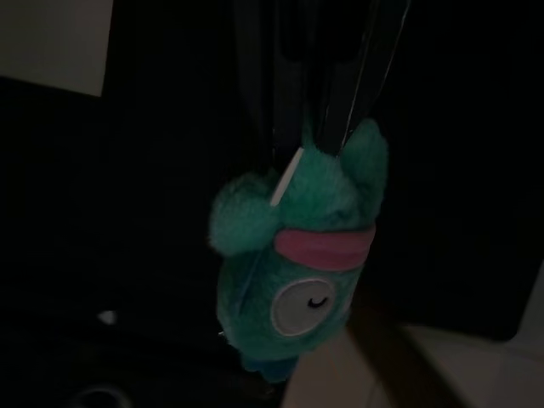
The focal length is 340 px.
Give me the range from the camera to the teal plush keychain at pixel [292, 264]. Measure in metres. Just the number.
0.106

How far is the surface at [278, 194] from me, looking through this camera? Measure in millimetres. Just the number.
94

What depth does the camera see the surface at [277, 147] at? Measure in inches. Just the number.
3.6

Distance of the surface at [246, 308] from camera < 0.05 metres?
no

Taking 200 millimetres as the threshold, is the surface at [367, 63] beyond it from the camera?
no

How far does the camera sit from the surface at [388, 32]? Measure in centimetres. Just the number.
6.9

